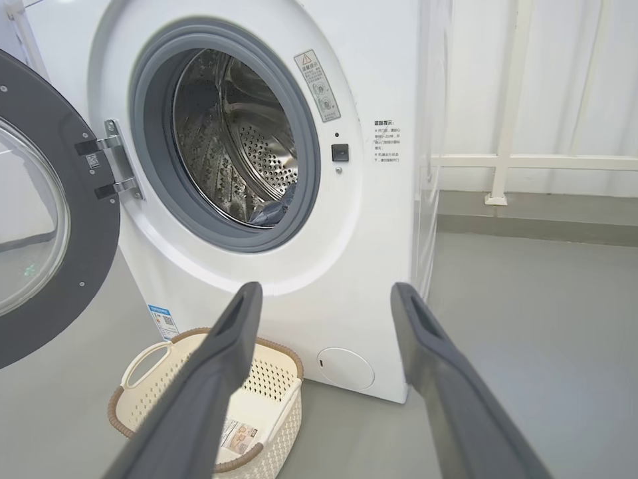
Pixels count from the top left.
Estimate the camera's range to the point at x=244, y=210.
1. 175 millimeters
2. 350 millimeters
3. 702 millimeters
3.
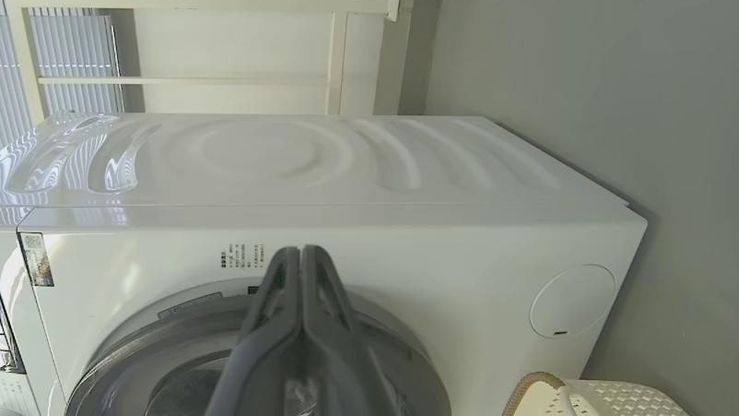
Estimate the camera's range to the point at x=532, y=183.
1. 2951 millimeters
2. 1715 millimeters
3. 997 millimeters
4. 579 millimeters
4.
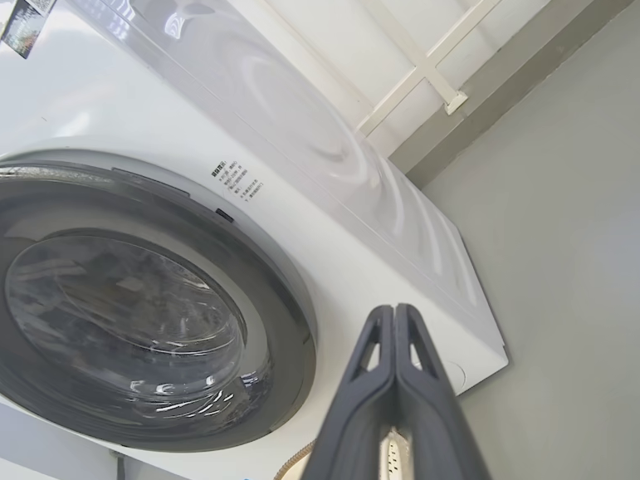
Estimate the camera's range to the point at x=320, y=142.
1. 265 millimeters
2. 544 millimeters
2.
